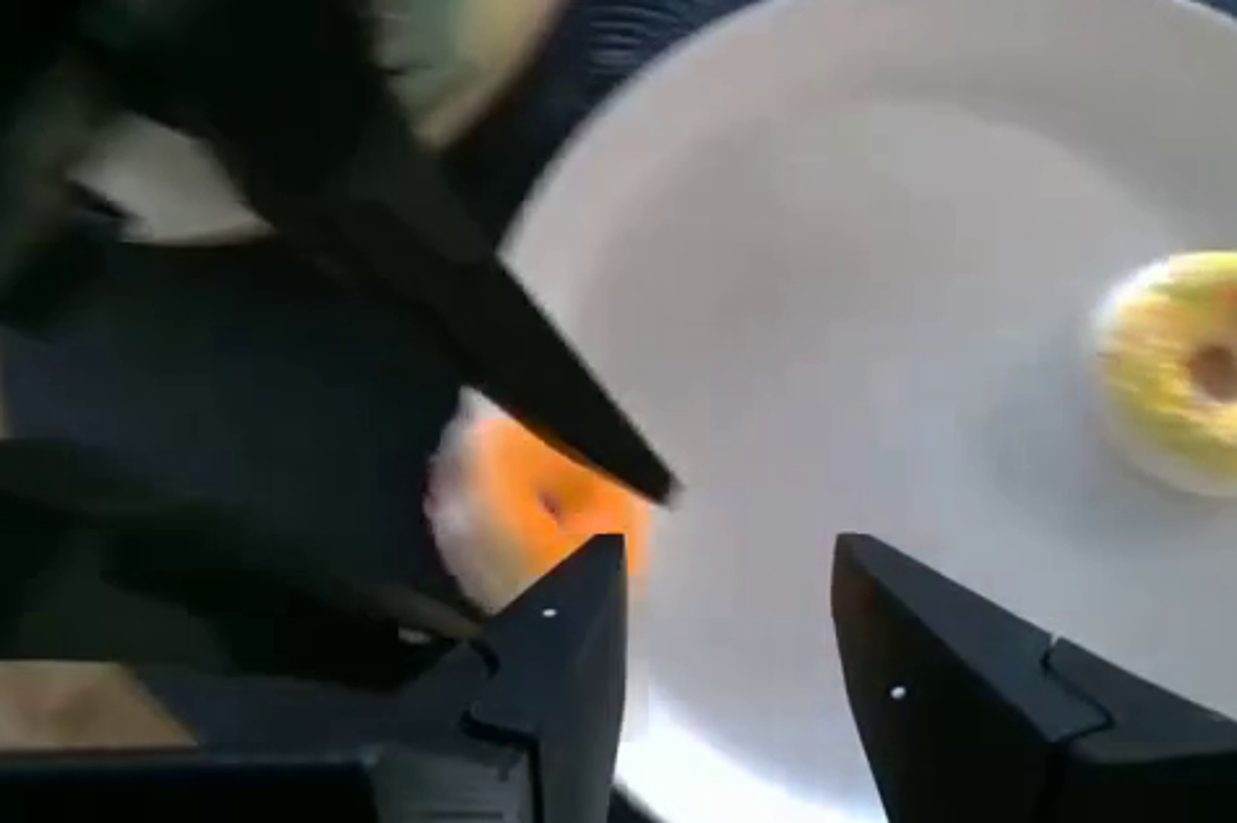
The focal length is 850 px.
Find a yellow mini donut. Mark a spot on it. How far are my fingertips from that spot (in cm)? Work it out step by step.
Where the fingertips would meet: at (747, 564), depth: about 10.9 cm
Yellow mini donut: at (1230, 345), depth: about 16.2 cm
Ahead = object depth - fingertip depth = 16.2 - 10.9 = 5.3 cm
Right of the fingertips: about 9.9 cm
Down from the fingertips: about -3.3 cm
Total distance = sqrt(ahead^2 + right^2 + down^2) = sqrt(5.3^2 + 9.9^2 + (-3.3)^2) = 11.7 cm
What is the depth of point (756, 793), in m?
0.16
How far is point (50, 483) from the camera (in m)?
0.09
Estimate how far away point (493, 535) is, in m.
0.16
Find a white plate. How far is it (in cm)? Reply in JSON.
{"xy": [837, 222], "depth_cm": 19.9}
